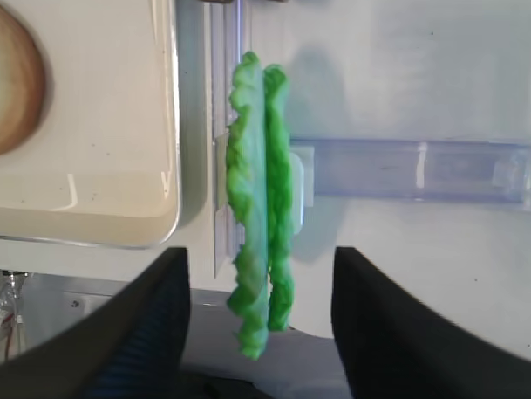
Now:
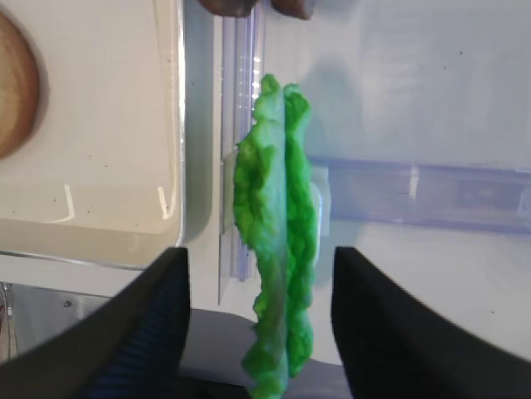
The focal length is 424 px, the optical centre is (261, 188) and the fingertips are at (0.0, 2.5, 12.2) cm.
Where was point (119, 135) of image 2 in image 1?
[119, 124]
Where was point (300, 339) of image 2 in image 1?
[281, 287]
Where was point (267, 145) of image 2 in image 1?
[244, 104]
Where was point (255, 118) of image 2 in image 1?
[234, 85]
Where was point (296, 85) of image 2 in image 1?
[278, 65]
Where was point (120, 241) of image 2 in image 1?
[123, 225]
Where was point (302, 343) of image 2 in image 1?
[283, 291]
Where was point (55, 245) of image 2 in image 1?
[61, 229]
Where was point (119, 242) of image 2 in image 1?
[121, 225]
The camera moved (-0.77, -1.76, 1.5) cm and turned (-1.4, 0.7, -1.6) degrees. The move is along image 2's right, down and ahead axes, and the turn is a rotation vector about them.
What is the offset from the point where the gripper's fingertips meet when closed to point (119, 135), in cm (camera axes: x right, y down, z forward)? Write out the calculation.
Match in image 1: (119, 124)
Lens distortion: small
Corrected for the turn = (119, 124) rotated by (1.4, -0.7, 1.6) degrees = (115, 109)
Shift in y = 109 - 135 = -26 px
Pixels from centre = 109 - 188 = -79 px
Depth = (focal length × move down - pixels from centre × move ahead) / shift = (424 × (-1.76) - (-79) × 1.5) / (-26) = (-746.24 - (-118.5)) / (-26) = -627.74 / (-26) = 24.1 cm
Right of the camera = (x - centre x) × depth / focal length = (119 - 261) × 24.1 / 424 = -8.1 cm
Down from the camera = (y - centre y) × depth / focal length = (135 - 188) × 24.1 / 424 = -3.0 cm
From the fingertips = (right, down, depth) - fingertips = (-8.1, -3.0, 24.1) - (0.0, 2.5, 12.2) = (-8.1, -5.5, 11.9) cm
Between the fingers? no
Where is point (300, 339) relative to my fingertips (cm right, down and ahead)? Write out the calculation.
Match in image 1: (281, 287)
Lens distortion: small
Corrected for the turn = (281, 287) rotated by (1.4, -0.7, 1.6) degrees = (273, 277)
Shift in y = 277 - 339 = -62 px
Pixels from centre = 277 - 188 = 89 px
Depth = (focal length × move down - pixels from centre × move ahead) / shift = (424 × (-1.76) - 89 × 1.5) / (-62) = (-746.24 - 133.5) / (-62) = -879.74 / (-62) = 14.2 cm
Right of the camera = (x - centre x) × depth / focal length = (300 - 261) × 14.2 / 424 = 1.3 cm
Down from the camera = (y - centre y) × depth / focal length = (339 - 188) × 14.2 / 424 = 5.1 cm
From the fingertips = (right, down, depth) - fingertips = (1.3, 5.1, 14.2) - (0.0, 2.5, 12.2) = (1.3, 2.6, 2.0) cm
Between the fingers? no
